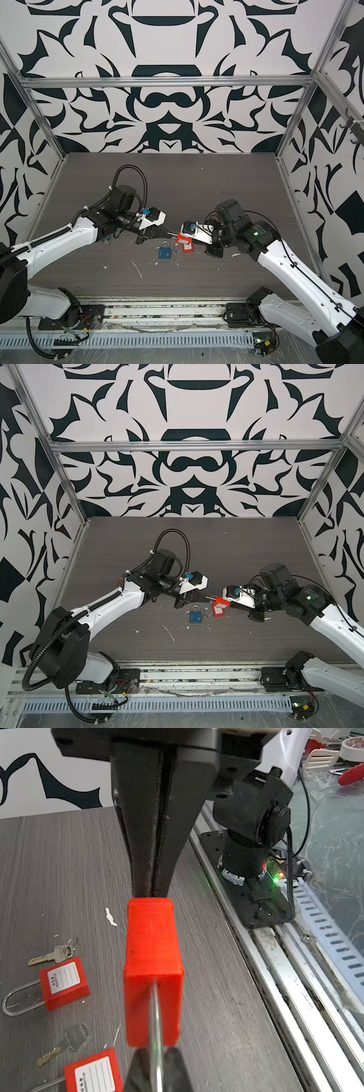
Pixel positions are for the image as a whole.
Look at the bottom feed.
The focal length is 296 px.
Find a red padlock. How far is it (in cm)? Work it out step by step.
Location: (149, 943)
Endpoints: (123, 972), (184, 972)
Apparent span = 184 - 123 = 61 px
Physical span ≈ 2.0 cm
Distance from the camera = focal length × physical span / apparent span = 296 × 2.0 / 61 = 9.7 cm
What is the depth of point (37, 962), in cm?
35.1
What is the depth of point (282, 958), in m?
0.355
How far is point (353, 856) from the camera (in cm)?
47.7
